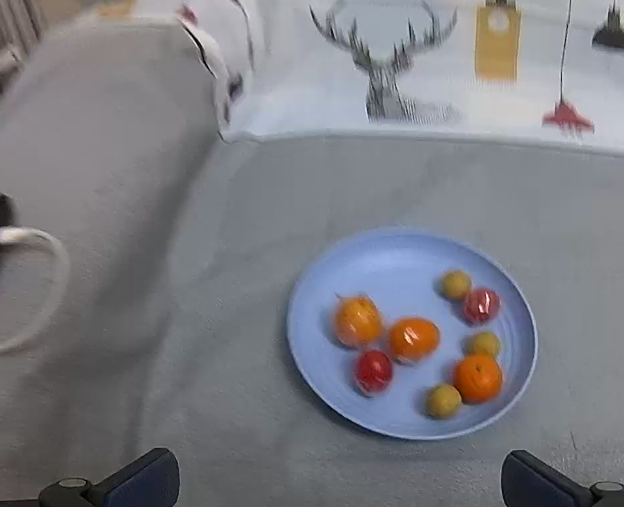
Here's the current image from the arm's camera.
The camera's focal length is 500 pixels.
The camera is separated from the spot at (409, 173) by 21.0 inches.
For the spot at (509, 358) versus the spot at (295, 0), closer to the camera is the spot at (509, 358).
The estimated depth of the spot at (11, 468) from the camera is 8.2 inches.
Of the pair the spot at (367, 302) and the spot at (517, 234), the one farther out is the spot at (517, 234).
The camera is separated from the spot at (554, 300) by 16.1 inches.
